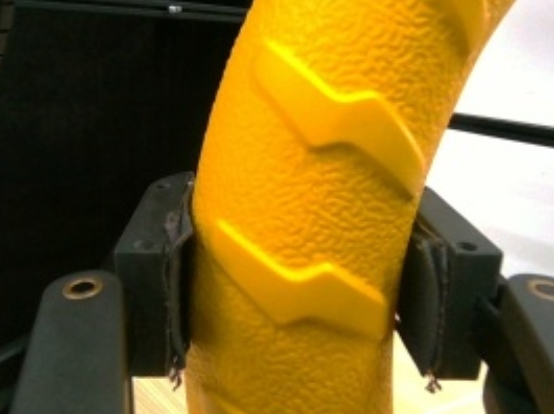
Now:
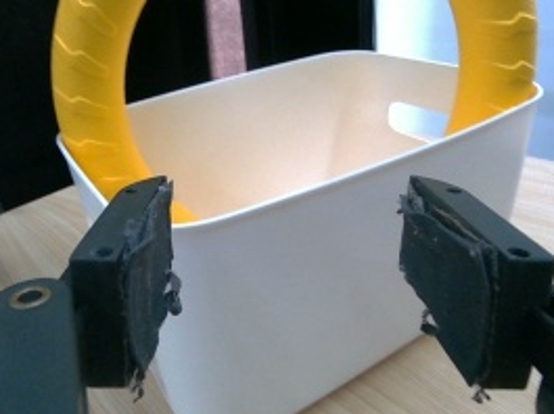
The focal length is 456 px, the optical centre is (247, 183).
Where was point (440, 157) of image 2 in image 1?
out of view
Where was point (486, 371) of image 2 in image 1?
on the gripper
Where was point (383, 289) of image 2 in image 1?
out of view
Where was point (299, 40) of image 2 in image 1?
hidden
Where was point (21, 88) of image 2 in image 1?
[39, 179]
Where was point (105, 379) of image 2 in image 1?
on the gripper
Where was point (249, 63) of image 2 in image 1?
hidden
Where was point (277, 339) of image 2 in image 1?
out of view
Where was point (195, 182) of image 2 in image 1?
out of view
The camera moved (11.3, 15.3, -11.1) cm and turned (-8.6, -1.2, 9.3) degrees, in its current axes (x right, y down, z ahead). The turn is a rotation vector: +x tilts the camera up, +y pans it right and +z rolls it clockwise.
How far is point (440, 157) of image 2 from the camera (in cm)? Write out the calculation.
In image 1: out of view, so can't triangulate
Depth by eye ≈ 21.9 cm
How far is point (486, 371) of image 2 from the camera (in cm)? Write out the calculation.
In image 1: it moves with the camera, so can't triangulate
Depth by eye ≈ 7.4 cm
